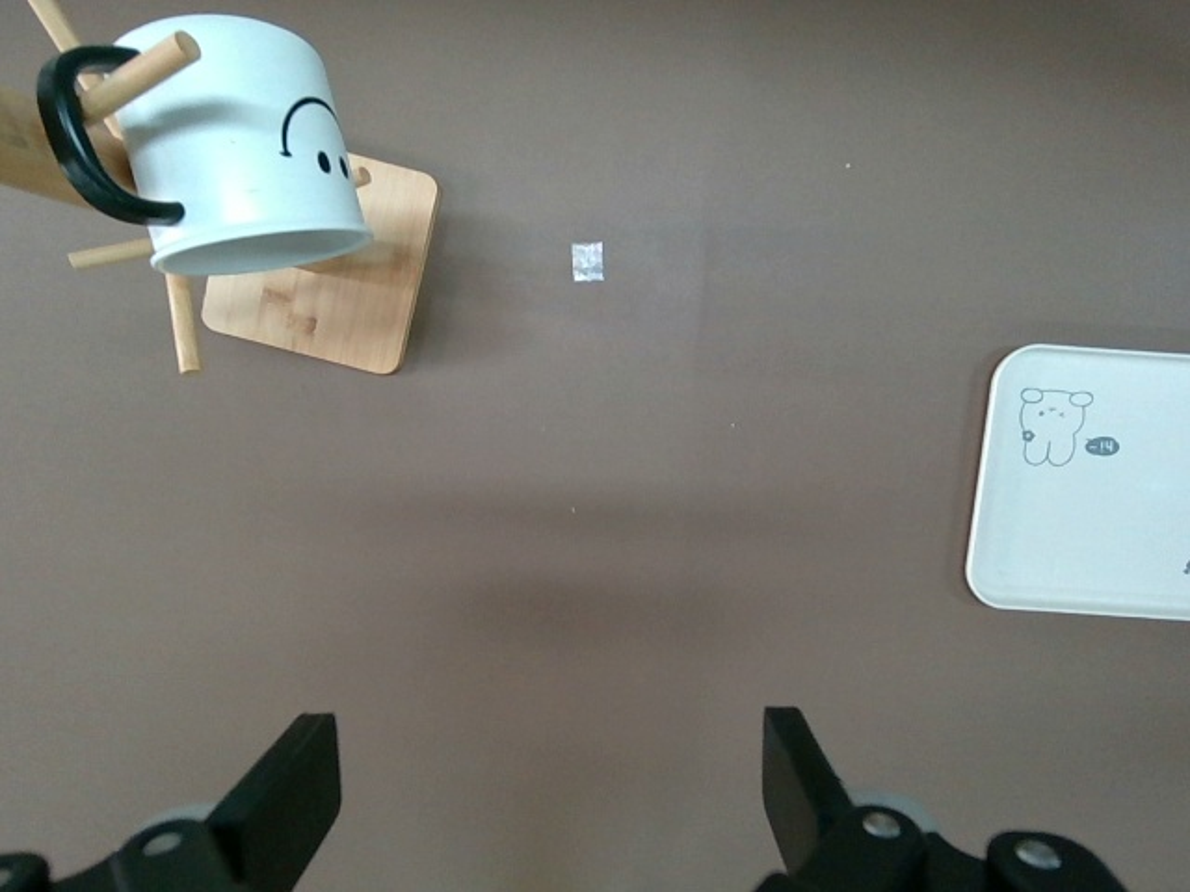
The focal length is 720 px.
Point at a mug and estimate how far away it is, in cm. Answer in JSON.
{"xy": [237, 157], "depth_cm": 28.5}
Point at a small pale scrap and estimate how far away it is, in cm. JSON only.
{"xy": [584, 251], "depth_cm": 56.9}
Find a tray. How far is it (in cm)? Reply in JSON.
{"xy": [1081, 524], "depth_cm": 59.5}
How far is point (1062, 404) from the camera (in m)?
0.582
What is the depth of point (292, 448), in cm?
59.1
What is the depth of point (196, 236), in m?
0.288
